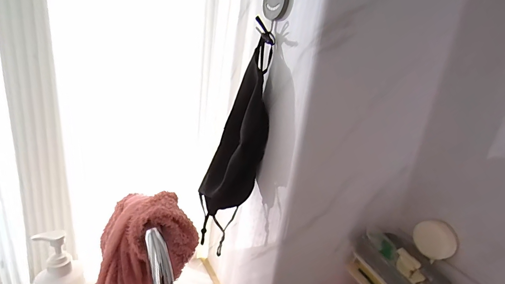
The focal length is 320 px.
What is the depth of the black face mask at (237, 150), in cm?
47.6
